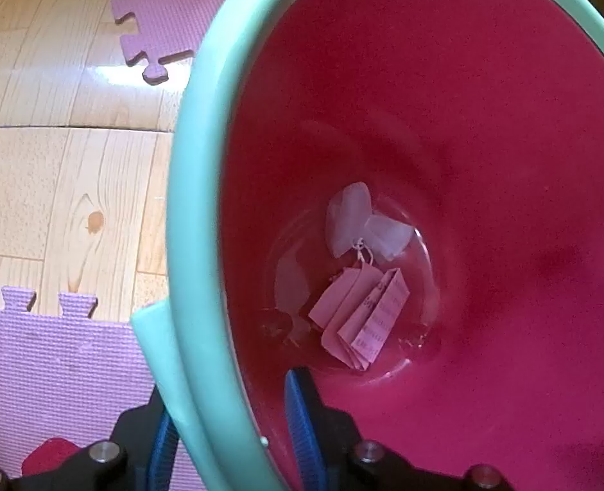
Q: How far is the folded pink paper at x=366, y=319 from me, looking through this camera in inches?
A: 12.4
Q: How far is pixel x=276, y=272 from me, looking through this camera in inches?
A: 12.6
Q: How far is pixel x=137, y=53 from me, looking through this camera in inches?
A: 13.0
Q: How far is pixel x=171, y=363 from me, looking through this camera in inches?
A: 3.2
